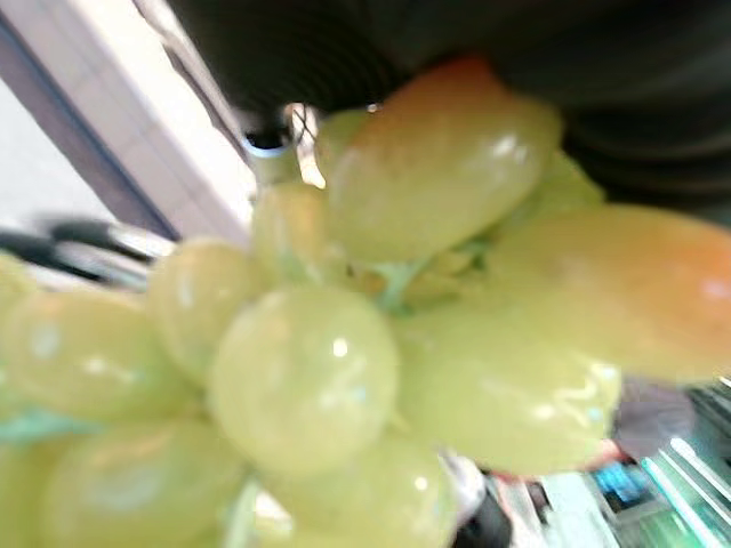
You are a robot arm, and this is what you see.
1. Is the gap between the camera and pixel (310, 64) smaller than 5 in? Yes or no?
yes
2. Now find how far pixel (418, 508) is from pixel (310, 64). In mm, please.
89 mm
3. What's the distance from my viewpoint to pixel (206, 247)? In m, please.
0.080 m
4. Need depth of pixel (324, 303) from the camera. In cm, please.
6.5 cm
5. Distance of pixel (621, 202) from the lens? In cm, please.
5.9 cm
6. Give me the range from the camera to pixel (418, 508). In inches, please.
2.7 in
